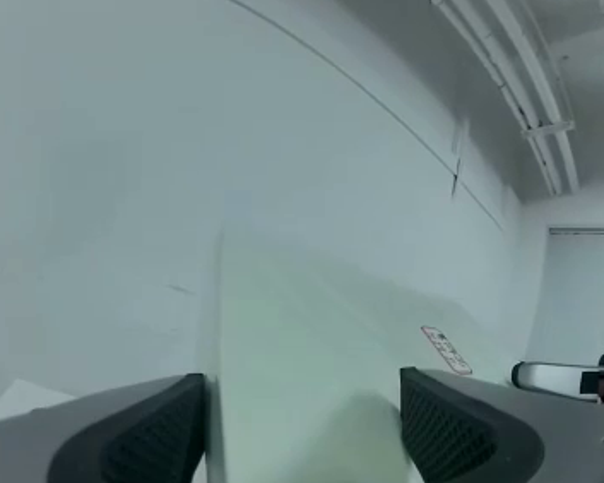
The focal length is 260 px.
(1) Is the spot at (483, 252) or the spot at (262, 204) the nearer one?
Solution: spot at (262, 204)
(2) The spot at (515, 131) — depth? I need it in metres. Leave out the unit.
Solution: 2.11
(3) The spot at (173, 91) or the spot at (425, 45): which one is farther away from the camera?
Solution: spot at (425, 45)
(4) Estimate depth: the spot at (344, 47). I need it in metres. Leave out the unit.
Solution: 1.06
